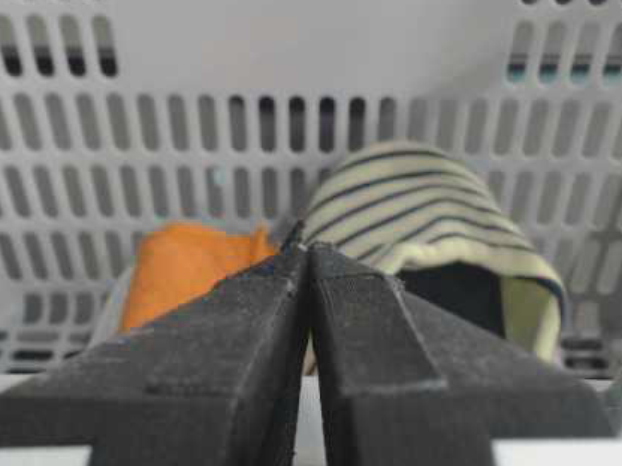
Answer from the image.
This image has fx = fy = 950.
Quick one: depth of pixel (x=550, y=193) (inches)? Approx. 19.2 in
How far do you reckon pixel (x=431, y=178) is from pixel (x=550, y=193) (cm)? Approx. 9.3 cm
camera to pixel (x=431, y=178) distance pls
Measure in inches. Approx. 16.8 in
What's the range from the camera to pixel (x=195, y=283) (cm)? Approx. 43.1 cm
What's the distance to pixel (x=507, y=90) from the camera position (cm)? Approx. 42.9 cm
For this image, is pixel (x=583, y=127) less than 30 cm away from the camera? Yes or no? No
